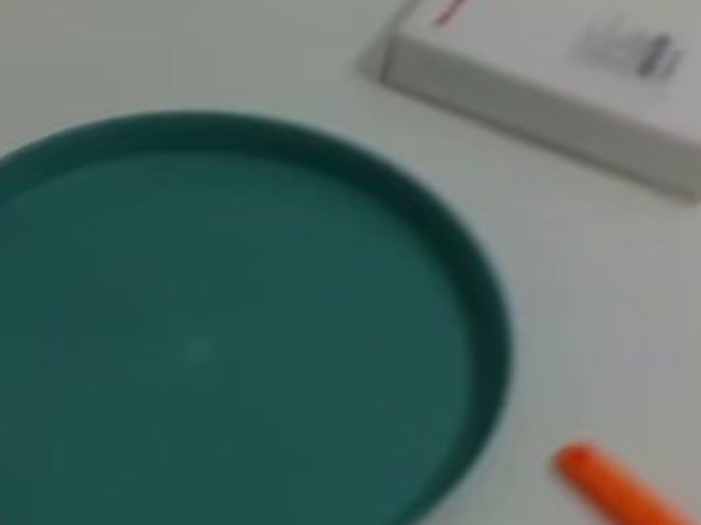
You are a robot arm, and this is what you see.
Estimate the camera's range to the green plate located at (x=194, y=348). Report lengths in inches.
19.7 in
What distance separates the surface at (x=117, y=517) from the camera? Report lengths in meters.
0.444 m
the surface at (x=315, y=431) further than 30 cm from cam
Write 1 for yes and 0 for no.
1
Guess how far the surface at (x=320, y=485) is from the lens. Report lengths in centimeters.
46.3 cm
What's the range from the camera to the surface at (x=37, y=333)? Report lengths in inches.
19.5 in
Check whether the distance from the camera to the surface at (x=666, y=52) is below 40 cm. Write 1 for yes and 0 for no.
0
